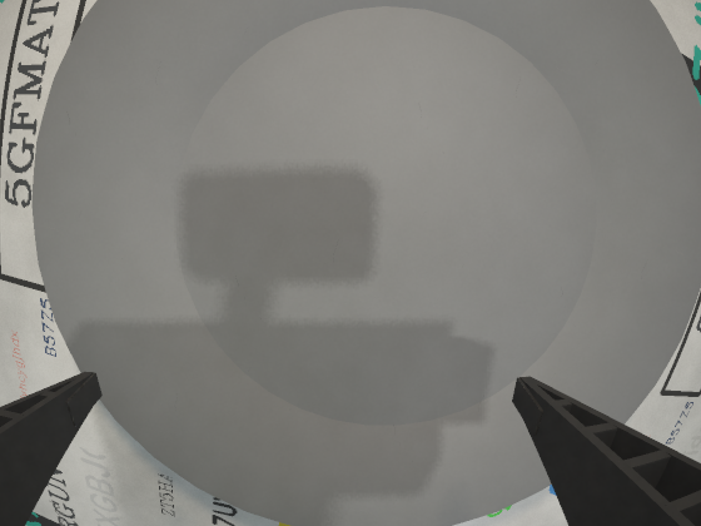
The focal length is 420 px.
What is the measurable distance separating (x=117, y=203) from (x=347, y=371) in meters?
0.096

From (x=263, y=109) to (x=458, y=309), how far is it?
0.090 metres

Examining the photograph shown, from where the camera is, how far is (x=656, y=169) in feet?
0.381

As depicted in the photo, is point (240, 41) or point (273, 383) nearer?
point (240, 41)

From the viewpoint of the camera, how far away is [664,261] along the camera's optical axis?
12.4 centimetres

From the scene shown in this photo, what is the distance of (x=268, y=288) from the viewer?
13.2 centimetres

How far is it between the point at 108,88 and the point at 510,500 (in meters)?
0.214

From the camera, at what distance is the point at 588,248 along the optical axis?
0.130 metres

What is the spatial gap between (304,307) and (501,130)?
8.5 centimetres

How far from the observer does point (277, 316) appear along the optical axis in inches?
5.31

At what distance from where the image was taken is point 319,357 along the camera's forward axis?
139 millimetres

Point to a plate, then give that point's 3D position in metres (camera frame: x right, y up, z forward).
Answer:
[368,226], at (0.006, 0.011, 0.128)

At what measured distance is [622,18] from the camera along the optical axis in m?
0.101

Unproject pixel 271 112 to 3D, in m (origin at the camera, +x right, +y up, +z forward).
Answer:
(-0.024, 0.046, 0.118)

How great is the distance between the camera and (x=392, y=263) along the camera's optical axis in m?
0.131

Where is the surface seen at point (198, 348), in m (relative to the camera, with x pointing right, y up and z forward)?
(-0.053, -0.030, 0.135)

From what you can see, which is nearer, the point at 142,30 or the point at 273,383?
the point at 142,30
